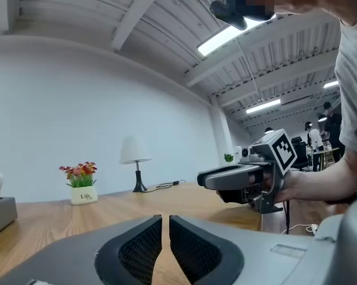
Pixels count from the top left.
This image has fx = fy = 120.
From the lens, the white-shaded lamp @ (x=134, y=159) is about 0.675 m away.
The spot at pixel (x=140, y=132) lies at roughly 1.514 m from the camera.
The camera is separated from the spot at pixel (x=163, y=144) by 1.769 m.
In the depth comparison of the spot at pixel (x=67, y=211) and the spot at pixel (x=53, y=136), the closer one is the spot at pixel (x=67, y=211).
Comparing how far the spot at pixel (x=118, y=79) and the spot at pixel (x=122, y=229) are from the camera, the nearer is the spot at pixel (x=122, y=229).
